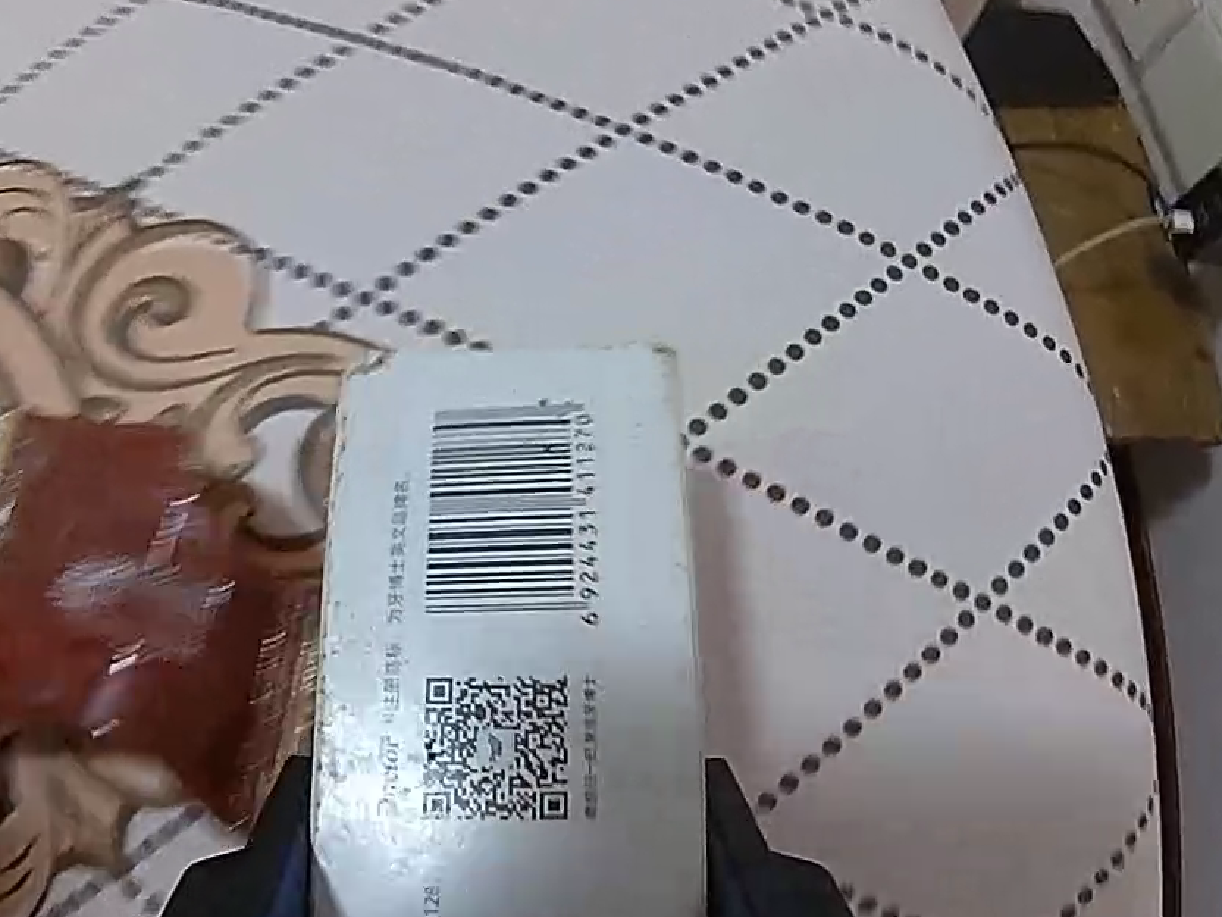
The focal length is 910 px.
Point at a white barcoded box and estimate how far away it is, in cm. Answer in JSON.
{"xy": [507, 722], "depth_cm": 9.8}
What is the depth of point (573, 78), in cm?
17.1
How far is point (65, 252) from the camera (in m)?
0.168
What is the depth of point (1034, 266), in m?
0.160
